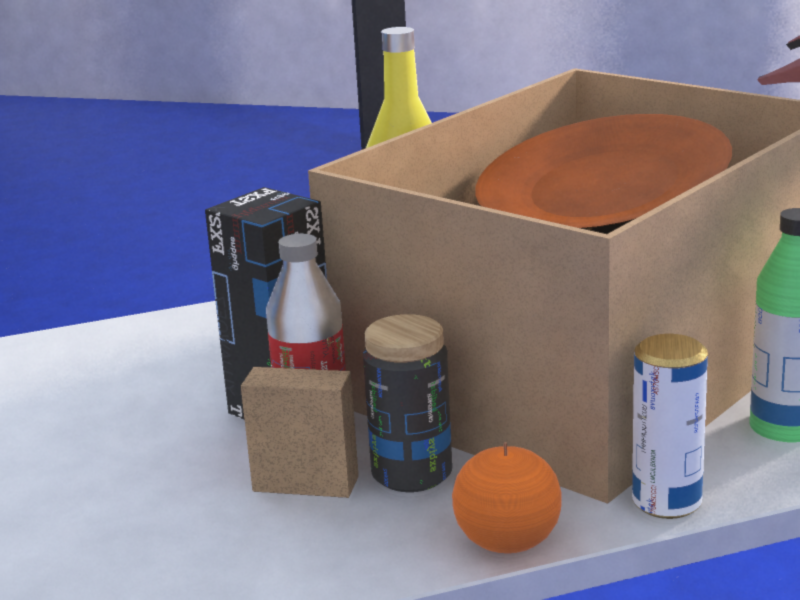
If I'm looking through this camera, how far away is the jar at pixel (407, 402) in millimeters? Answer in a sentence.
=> Seen from the camera, the jar at pixel (407, 402) lies at a depth of 1068 millimeters.
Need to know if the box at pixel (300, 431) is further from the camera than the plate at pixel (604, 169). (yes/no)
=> No.
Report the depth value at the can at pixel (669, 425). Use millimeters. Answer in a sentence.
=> The can at pixel (669, 425) is at a depth of 1016 millimeters.
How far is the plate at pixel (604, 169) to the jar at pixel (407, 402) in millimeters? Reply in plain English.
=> Straight-line distance, the plate at pixel (604, 169) to the jar at pixel (407, 402): 354 millimeters.
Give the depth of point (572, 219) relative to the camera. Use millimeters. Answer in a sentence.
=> In camera coordinates, point (572, 219) has a depth of 1210 millimeters.
